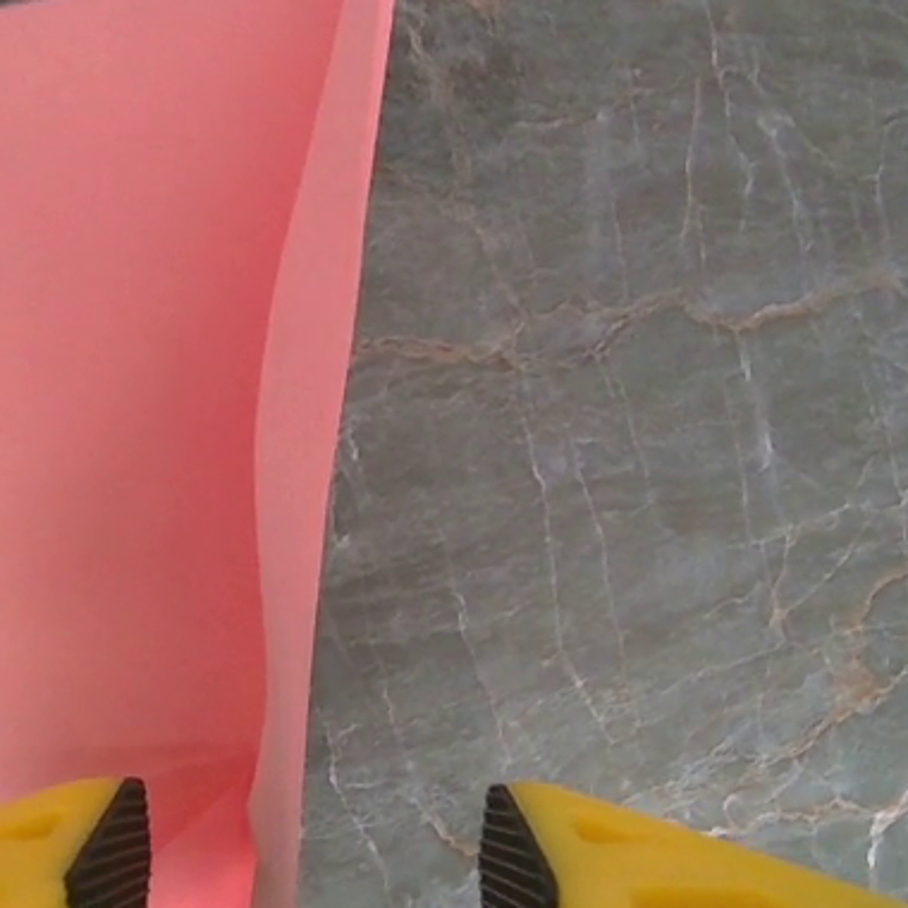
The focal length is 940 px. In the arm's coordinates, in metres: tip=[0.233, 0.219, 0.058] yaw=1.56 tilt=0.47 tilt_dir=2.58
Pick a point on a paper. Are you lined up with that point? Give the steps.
Paper: at (58, 228)
Spot straight below the gripper: (245, 703)
Offset right in the image ≈ -0.024 m
Offset up in the image ≈ 0.065 m
Image right, in the arm's axes = (cos(yaw), sin(yaw)) = (cos(1.56), sin(1.56)) = (0.011, 1.000)
Image up, in the arm's axes = (-sin(yaw), cos(yaw)) = (-1.000, 0.011)
Move = offset right × image right + offset up × image up = -0.024 × (0.011, 1.000) + 0.065 × (-1.000, 0.011) = (-0.065, -0.023) m
Goal = tip + move = (0.233, 0.219) + (-0.065, -0.023) = (0.168, 0.196) m
Distance to move = √((-0.065)² + (-0.023)²) = 0.069 m
Lined up (within 0.02 m)? 0.069 ≥ 0.02, so no
